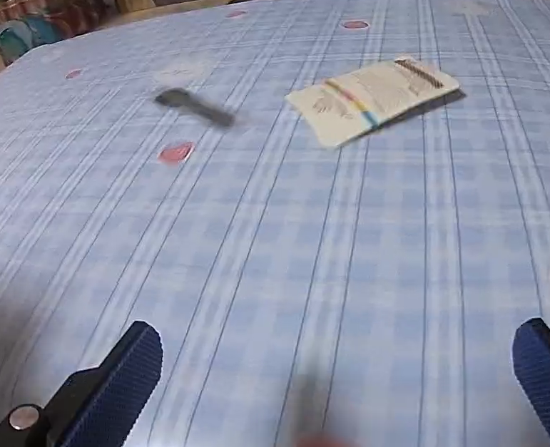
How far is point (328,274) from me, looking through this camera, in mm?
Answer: ~201mm
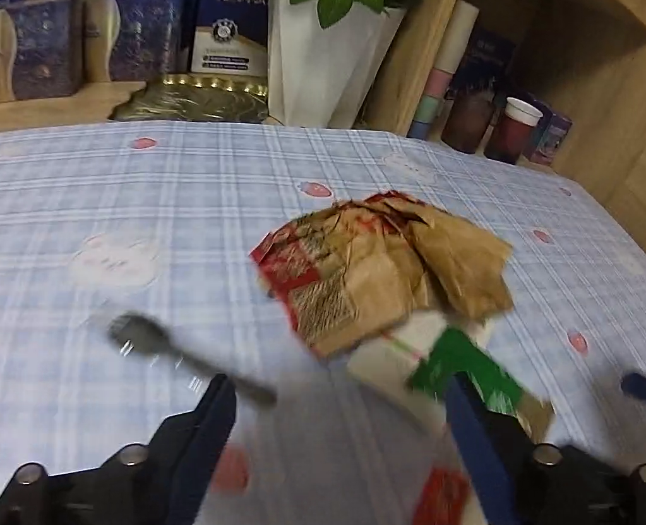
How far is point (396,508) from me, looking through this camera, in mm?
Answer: ~160mm
